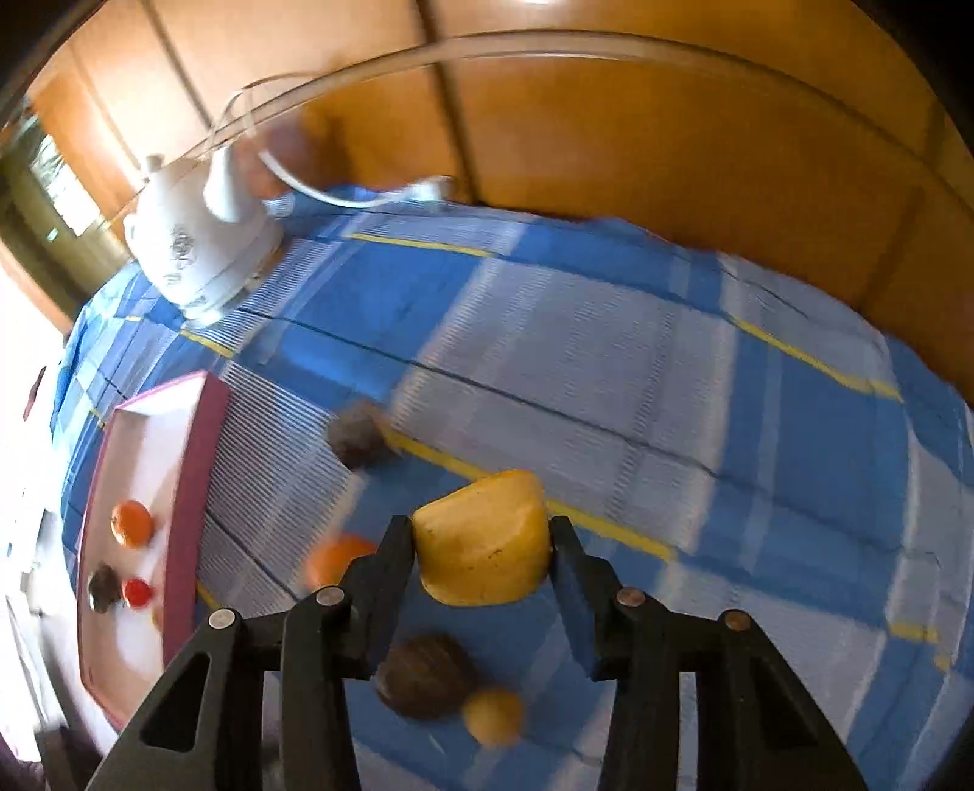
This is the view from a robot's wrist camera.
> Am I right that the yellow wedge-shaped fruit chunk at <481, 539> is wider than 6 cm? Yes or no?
No
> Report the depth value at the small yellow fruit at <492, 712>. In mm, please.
The small yellow fruit at <492, 712> sits about 122 mm away.
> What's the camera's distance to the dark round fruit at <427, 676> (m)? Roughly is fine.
Around 0.13 m.
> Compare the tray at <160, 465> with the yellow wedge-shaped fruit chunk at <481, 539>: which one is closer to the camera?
the yellow wedge-shaped fruit chunk
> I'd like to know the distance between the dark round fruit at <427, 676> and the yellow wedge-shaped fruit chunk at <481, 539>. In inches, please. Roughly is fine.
About 3 in, straight-line.
